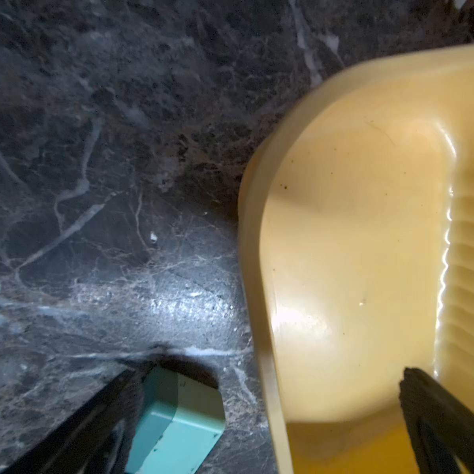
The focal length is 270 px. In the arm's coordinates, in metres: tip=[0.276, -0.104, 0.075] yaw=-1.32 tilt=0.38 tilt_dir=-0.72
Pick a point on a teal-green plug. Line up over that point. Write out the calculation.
Teal-green plug: at (177, 423)
Where the gripper would land: (268, 382)
Offset right in the picture ≈ -0.035 m
Offset up in the picture ≈ -0.046 m
Picture right, in the arm's axes = (cos(yaw), sin(yaw)) = (cos(-1.32), sin(-1.32)) = (0.248, -0.969)
Picture up, in the arm's axes = (-sin(yaw), cos(yaw)) = (0.969, 0.248)
Move = offset right × picture right + offset up × picture up = -0.035 × (0.248, -0.969) + (-0.046) × (0.969, 0.248) = (-0.053, 0.023) m
New position = tip + move = (0.276, -0.104) + (-0.053, 0.023) = (0.223, -0.081) m
Length of the move = √((-0.053)² + 0.023²) = 0.058 m
Lined up before moving (within 0.02 m)? 0.058 ≥ 0.02, so no
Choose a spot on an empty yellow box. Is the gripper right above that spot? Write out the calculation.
Empty yellow box: at (366, 247)
Where the gripper would land: (268, 382)
Offset right in the picture ≈ 0.082 m
Offset up in the picture ≈ 0.022 m
Picture right, in the arm's axes = (cos(yaw), sin(yaw)) = (cos(-1.32), sin(-1.32)) = (0.248, -0.969)
Picture up, in the arm's axes = (-sin(yaw), cos(yaw)) = (0.969, 0.248)
Move = offset right × picture right + offset up × picture up = 0.082 × (0.248, -0.969) + 0.022 × (0.969, 0.248) = (0.042, -0.074) m
New position = tip + move = (0.276, -0.104) + (0.042, -0.074) = (0.318, -0.178) m
Length of the move = √(0.042² + (-0.074)²) = 0.085 m
Lined up (within 0.02 m)? 0.085 ≥ 0.02, so no
